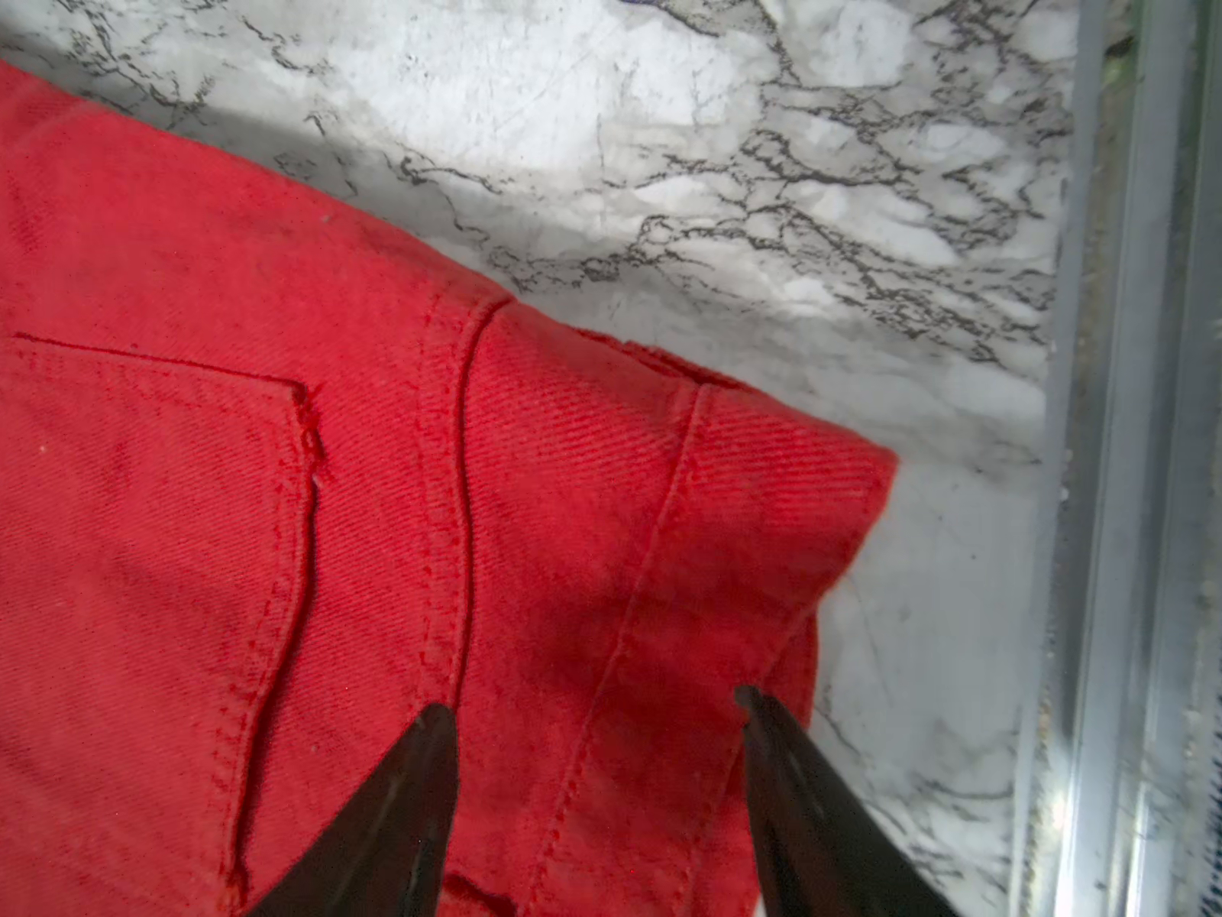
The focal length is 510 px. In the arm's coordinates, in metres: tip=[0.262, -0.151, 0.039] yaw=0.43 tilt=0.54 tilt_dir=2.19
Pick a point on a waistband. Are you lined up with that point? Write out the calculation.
Waistband: pixel (758, 516)
Going straight down, the gripper lands at: (603, 729)
Error right in the image ≈ 0.028 m
Error up in the image ≈ 0.039 m
Image right, in the arm's axes = (cos(yaw), sin(yaw)) = (cos(0.43), sin(0.43)) = (0.909, 0.417)
Image up, in the arm's axes = (-sin(yaw), cos(yaw)) = (-0.417, 0.909)
Move = error right · image right + error up · image up = 0.028 · (0.909, 0.417) + 0.039 · (-0.417, 0.909) = (0.009, 0.047) m
New position = tip + move = (0.262, -0.151) + (0.009, 0.047) = (0.271, -0.104) m
Distance to move = √(0.009² + 0.047²) = 0.048 m
Lined up (within 0.02 m)? 0.048 ≥ 0.02, so no
